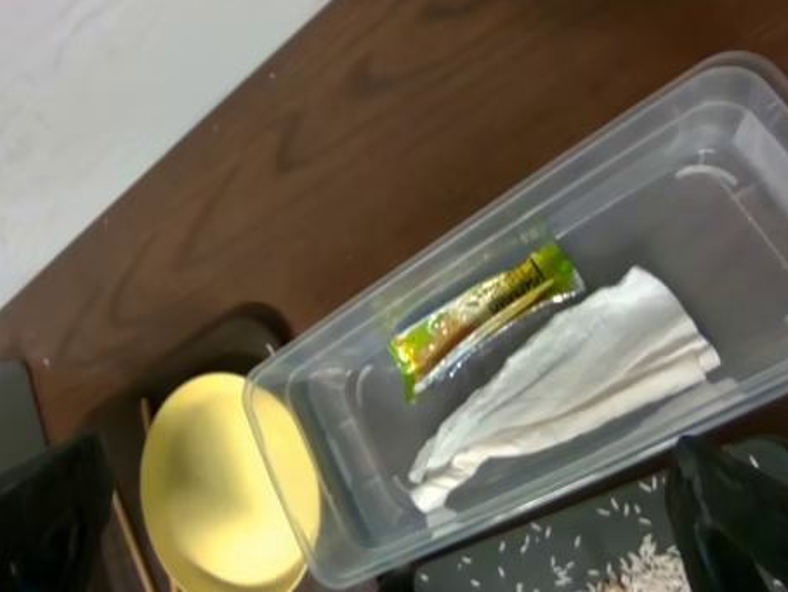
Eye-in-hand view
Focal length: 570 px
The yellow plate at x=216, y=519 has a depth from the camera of forty-seven centimetres.
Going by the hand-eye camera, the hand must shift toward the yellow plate down.
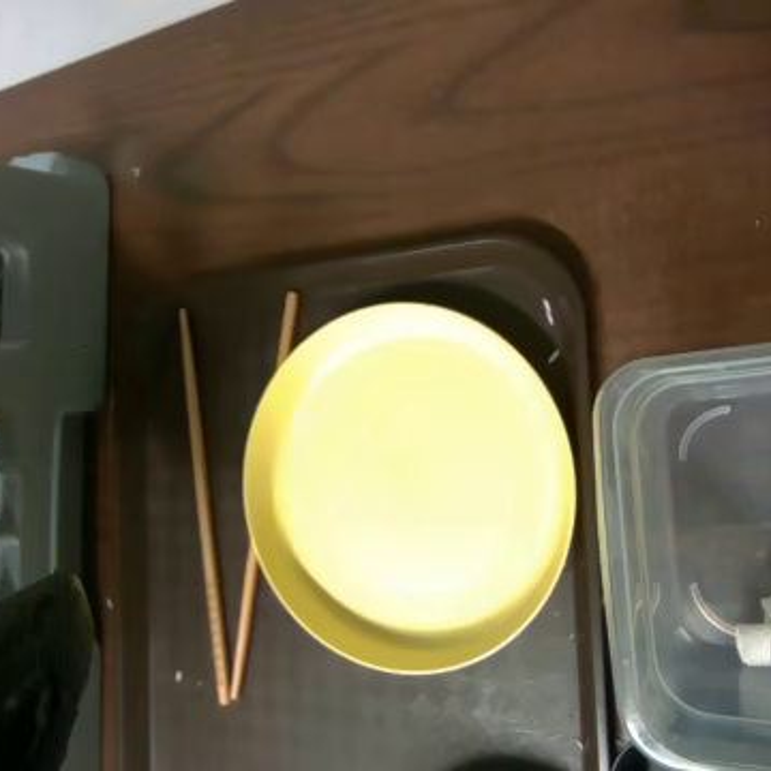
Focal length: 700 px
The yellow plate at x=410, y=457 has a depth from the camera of thirty-seven centimetres.
